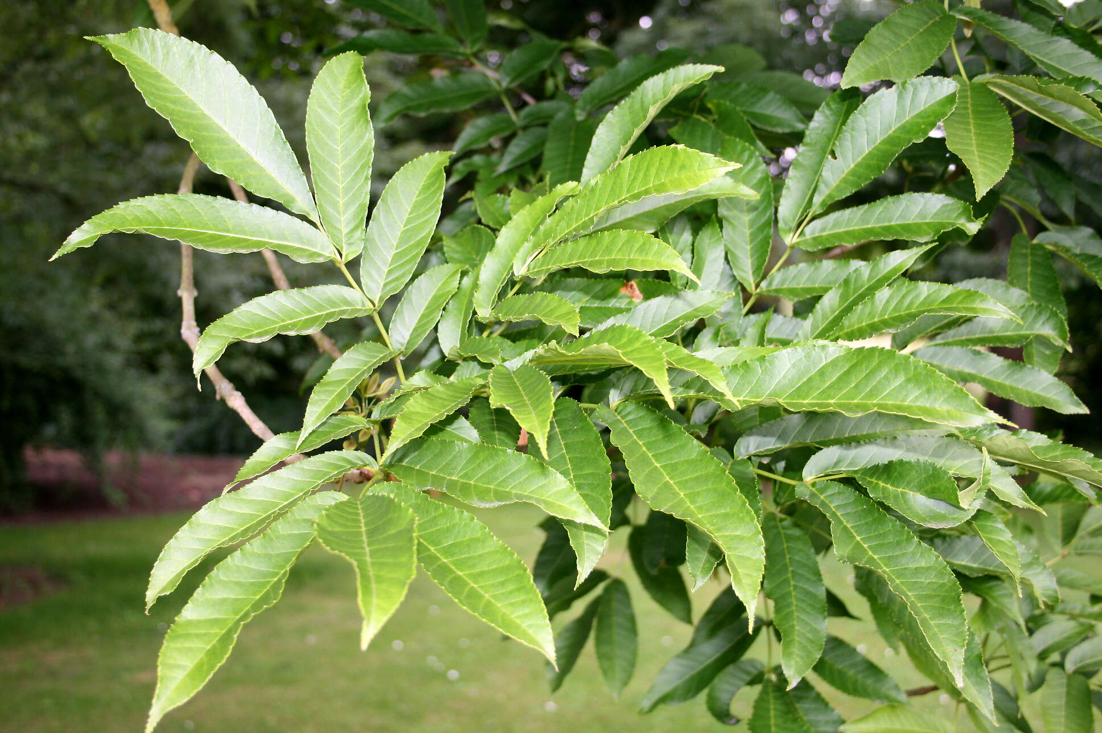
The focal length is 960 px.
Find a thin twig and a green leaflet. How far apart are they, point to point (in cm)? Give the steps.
Thin twig: pixel (283, 280), depth ≈ 48.2 cm
Green leaflet: pixel (205, 227), depth ≈ 31.0 cm
Offset across the image ≈ 2.3 cm
Depth offset = 48.2 - 31.0 = 17.2 cm
Distance = √(offset across the image² + depth offset²) = √(2.3² + 17.2²) = 17.4 cm
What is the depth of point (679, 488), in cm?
29.0
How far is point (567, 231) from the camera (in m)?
0.314
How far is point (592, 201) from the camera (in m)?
0.308
